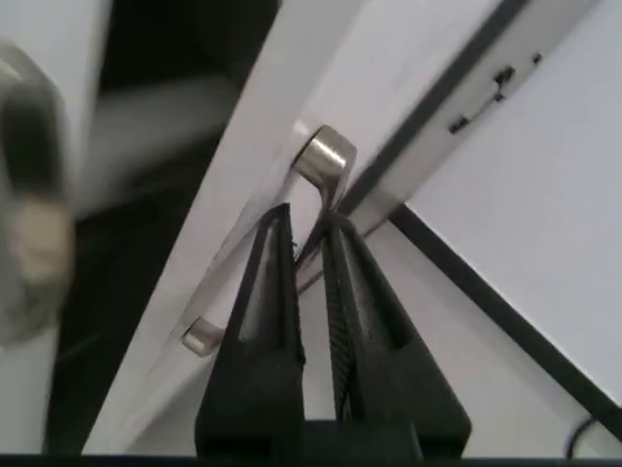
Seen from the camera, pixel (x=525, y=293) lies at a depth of 129 cm.
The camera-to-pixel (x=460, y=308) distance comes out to 135 cm.
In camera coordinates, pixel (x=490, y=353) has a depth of 129 cm.
